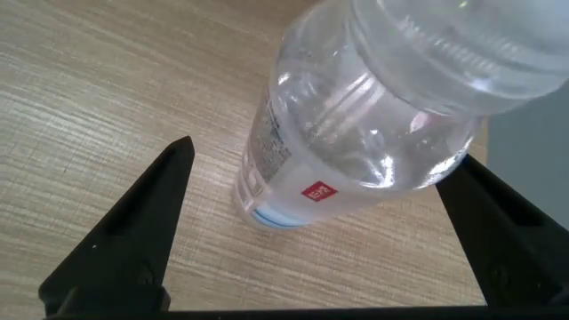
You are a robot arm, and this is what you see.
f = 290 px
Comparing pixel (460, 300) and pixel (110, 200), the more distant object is pixel (460, 300).
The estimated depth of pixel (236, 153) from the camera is 10 in.
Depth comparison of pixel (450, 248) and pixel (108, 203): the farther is pixel (450, 248).
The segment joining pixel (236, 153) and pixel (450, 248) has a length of 8 in.
